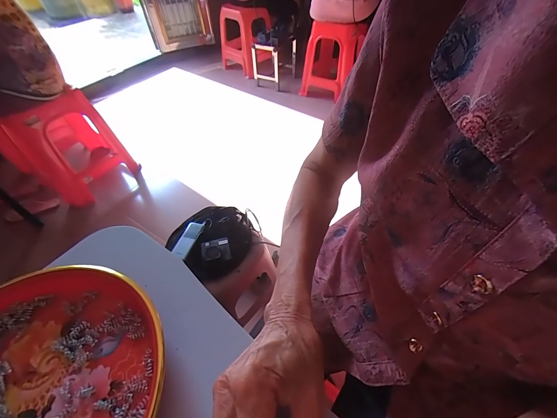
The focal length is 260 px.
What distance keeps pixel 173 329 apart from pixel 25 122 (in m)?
1.423

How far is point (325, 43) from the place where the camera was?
1817 mm

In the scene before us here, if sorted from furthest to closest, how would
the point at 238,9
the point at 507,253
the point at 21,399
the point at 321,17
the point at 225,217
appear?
the point at 238,9, the point at 321,17, the point at 225,217, the point at 21,399, the point at 507,253

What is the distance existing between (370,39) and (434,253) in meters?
0.193

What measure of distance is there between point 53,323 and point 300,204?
0.279m

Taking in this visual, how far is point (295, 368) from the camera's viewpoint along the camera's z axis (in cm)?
17.7

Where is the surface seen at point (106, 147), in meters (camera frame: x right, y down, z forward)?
(-1.176, -0.419, 1.786)

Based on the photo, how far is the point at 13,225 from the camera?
1.340 meters

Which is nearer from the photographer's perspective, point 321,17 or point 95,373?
point 95,373

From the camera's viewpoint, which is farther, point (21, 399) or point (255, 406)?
point (21, 399)

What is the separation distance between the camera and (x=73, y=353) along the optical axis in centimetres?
23.3

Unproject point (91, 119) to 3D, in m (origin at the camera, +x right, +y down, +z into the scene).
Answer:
(-0.965, -0.465, 1.349)

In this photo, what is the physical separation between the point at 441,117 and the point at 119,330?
0.326 metres

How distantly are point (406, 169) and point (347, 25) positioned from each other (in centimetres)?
176.7

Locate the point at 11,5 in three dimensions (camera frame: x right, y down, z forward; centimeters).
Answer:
(-101.4, -77.3, 99.2)

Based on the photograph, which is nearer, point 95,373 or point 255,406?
point 255,406

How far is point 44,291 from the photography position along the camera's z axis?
266 mm

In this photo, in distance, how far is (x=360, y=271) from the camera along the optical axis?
38.0 cm

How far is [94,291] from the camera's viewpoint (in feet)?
0.889

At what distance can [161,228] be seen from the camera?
5.258 ft

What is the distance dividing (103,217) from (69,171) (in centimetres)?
31.1

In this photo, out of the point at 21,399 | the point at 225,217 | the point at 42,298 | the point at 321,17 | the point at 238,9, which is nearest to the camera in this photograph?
the point at 21,399

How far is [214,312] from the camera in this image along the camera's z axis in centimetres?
26.5
